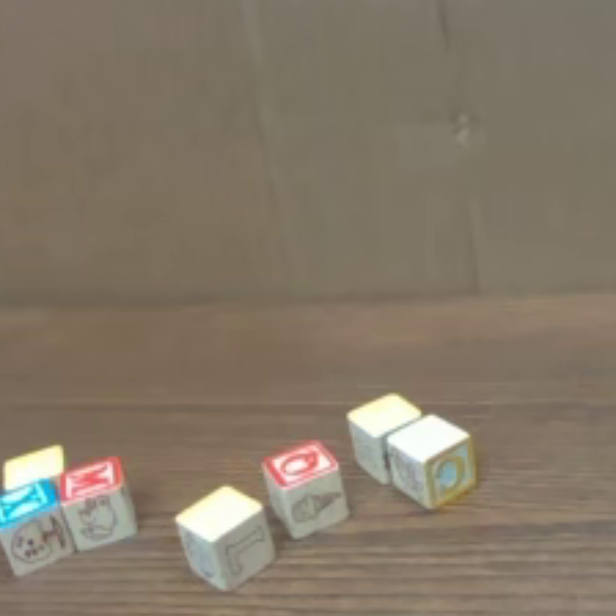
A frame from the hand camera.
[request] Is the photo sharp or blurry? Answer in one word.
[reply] Blurry
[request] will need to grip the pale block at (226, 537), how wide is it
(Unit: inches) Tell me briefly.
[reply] The width across the pale block at (226, 537) works out to 1.6 in.
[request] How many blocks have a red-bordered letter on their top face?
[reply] Two blocks
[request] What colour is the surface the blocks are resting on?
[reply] The surface under the blocks is brown.
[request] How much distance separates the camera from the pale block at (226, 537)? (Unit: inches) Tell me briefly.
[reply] The depth of the pale block at (226, 537) is 15.3 in.
